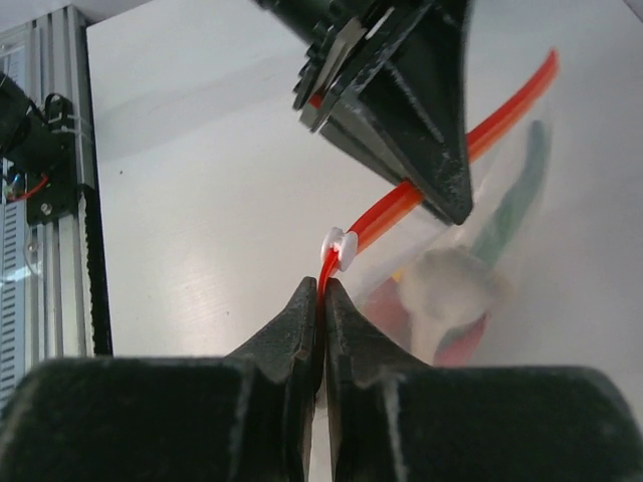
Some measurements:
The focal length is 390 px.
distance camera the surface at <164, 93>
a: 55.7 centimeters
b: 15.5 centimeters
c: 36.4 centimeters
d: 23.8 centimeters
a
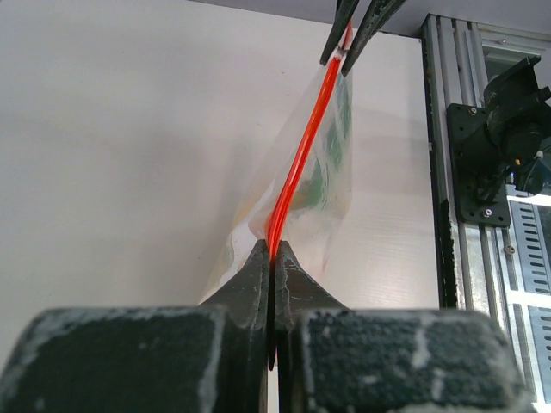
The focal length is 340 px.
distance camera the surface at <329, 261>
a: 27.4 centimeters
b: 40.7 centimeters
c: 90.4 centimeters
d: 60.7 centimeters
b
